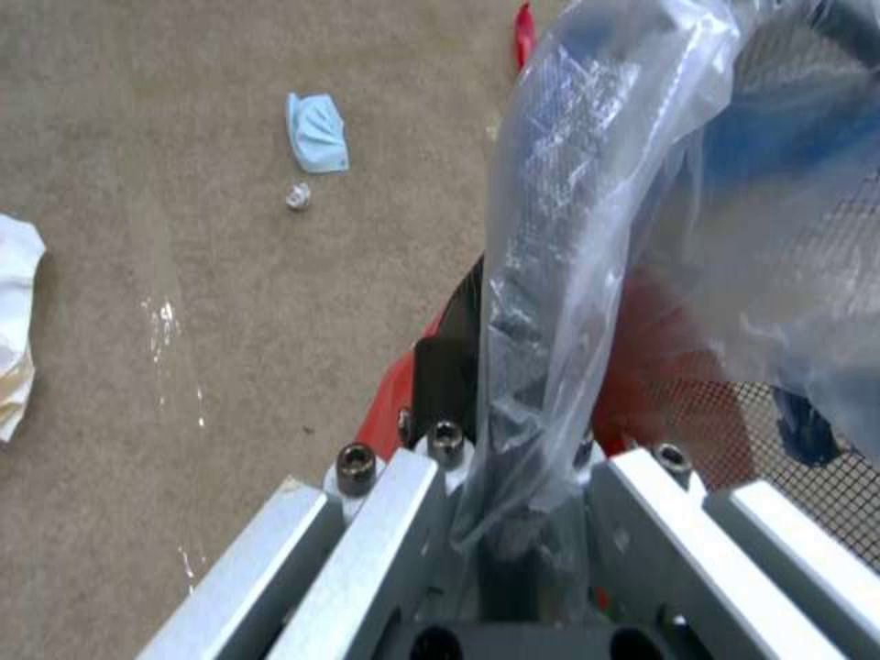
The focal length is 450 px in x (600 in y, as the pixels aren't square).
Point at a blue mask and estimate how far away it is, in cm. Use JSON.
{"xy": [315, 134], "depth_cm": 64.4}
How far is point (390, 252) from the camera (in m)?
0.617
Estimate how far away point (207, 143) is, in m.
0.630
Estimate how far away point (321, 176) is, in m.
0.648
